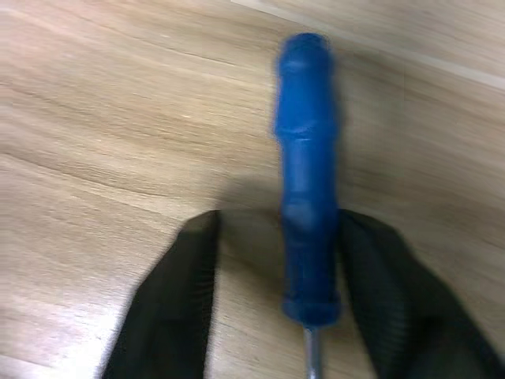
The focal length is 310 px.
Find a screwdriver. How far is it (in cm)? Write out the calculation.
Position in the image: (308, 197)
Edges: (280, 206), (336, 205)
Size in pixels = √((336 - 280)² + (206 - 205)²) = 56 px
Physical size ≈ 1.7 cm
Distance from the camera = focal length · physical size / size in pixels = 310 · 1.7 / 56 = 9.4 cm
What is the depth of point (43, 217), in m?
0.103
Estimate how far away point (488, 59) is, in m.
0.105
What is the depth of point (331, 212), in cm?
9.1
